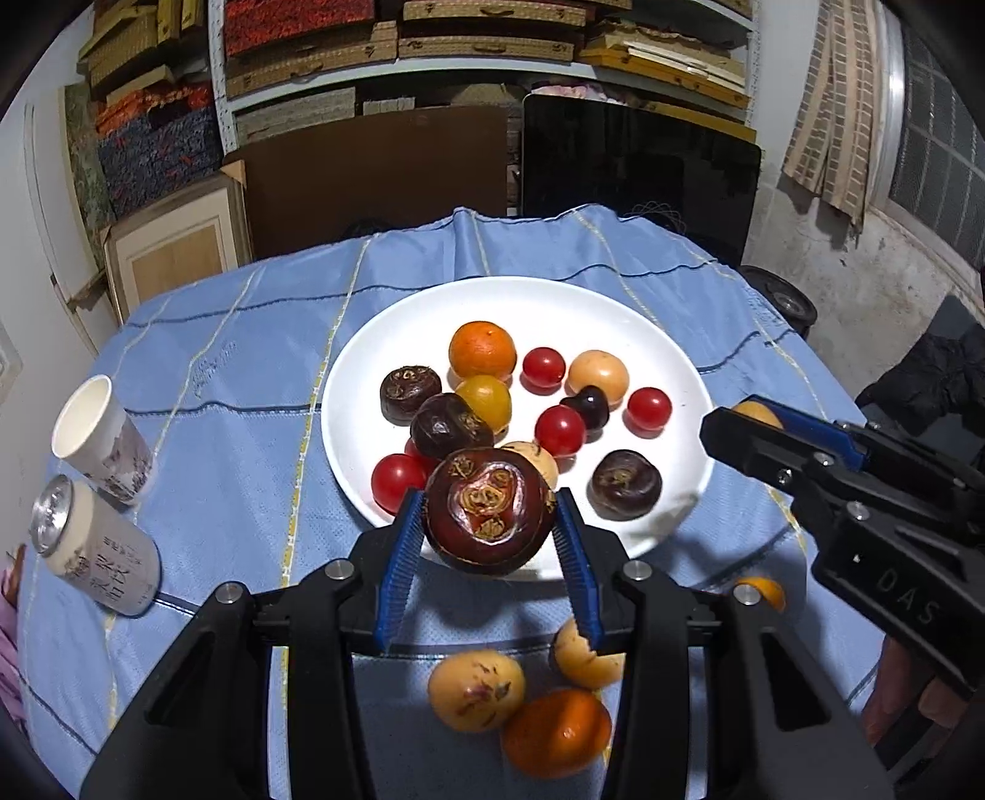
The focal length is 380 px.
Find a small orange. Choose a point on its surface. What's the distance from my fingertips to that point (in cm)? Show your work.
Where the fingertips would meet: at (486, 504), depth ≈ 13.1 cm
Small orange: at (480, 348), depth ≈ 24.1 cm
Ahead = object depth - fingertip depth = 24.1 - 13.1 = 11.0 cm
Right of the fingertips ≈ -0.4 cm
Down from the fingertips ≈ -7.1 cm
Total distance = √(ahead² + right² + down²) = √(11.0² + (-0.4)² + (-7.1)²) = 13.1 cm
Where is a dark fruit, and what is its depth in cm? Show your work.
Pixel: (490, 504)
Edges: (426, 500), (553, 521)
Span in pixels = √((553 - 426)² + (521 - 500)²) = 129 px
Physical span ≈ 3.8 cm
Distance from the camera = focal length · physical span / span in pixels = 380 · 3.8 / 129 = 11.2 cm
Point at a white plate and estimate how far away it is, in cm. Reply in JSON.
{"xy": [566, 317], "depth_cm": 31.4}
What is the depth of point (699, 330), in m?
0.335
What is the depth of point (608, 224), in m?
0.466
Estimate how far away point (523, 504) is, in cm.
10.7
